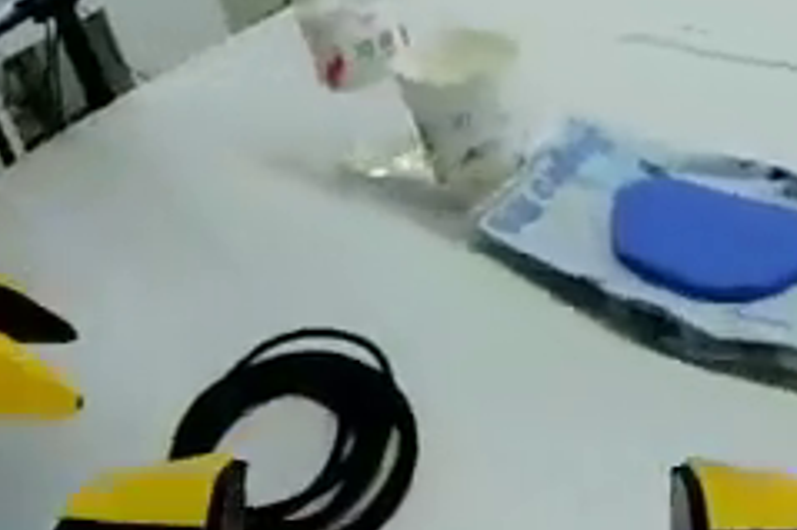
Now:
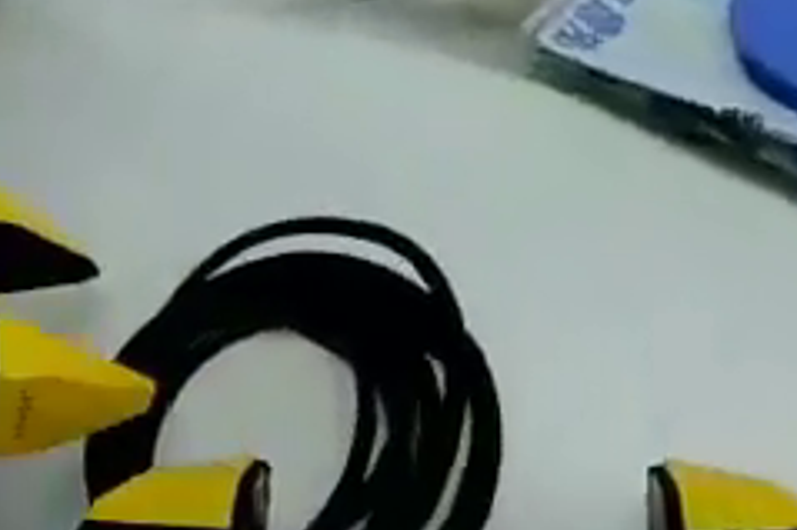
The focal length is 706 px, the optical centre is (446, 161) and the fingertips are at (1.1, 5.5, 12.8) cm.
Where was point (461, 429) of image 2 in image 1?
[389, 441]
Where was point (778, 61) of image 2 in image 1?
[632, 244]
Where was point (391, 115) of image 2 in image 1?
[380, 268]
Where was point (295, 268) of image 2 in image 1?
[305, 359]
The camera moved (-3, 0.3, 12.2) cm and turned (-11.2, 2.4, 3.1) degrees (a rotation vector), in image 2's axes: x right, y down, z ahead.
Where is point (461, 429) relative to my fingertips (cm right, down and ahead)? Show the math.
In image 1: (389, 441)
Lens distortion: too large to triangulate
Estimated depth ≈ 14.6 cm
Right of the camera ≈ 0.3 cm
Down from the camera ≈ 5.9 cm
From the fingertips = (right, down, depth) − fingertips = (0.3, 5.9, 14.6) − (1.1, 5.5, 12.8) = (-0.8, 0.4, 1.8) cm
Is that point where the fingertips would close? no
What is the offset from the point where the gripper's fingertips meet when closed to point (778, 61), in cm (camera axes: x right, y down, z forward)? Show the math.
In image 1: (632, 244)
Lens distortion: too large to triangulate
Estimated depth ≈ 19.8 cm
Right of the camera ≈ 10.2 cm
Down from the camera ≈ -3.1 cm
From the fingertips = (right, down, depth) − fingertips = (10.2, -3.1, 19.8) − (1.1, 5.5, 12.8) = (9.1, -8.6, 7.0) cm
Is that point where the fingertips would close? no
